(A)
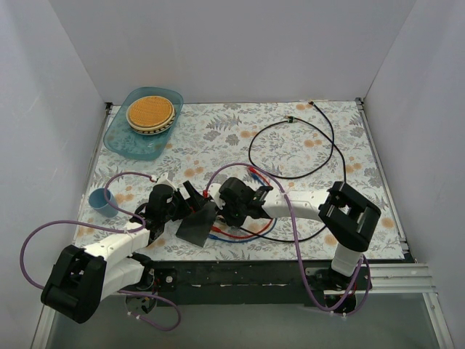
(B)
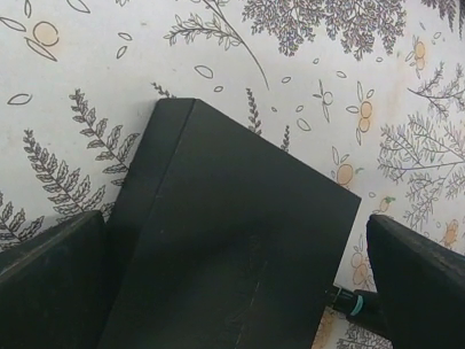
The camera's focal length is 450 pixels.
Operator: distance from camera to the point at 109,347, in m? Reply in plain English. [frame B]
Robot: The distance from the camera to the point at 109,347 is 0.132m.
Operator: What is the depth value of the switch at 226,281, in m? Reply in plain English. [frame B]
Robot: The z-distance from the camera to the switch at 226,281 is 0.156m.
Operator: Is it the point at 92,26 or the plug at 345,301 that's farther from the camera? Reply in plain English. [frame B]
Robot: Given the point at 92,26 and the plug at 345,301, the farther one from the lens is the plug at 345,301.
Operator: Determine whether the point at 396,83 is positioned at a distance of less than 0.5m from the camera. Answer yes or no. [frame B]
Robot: Yes.
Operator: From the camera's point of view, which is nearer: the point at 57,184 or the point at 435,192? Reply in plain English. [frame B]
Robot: Weighing the point at 57,184 against the point at 435,192 for camera distance, the nearer is the point at 57,184.
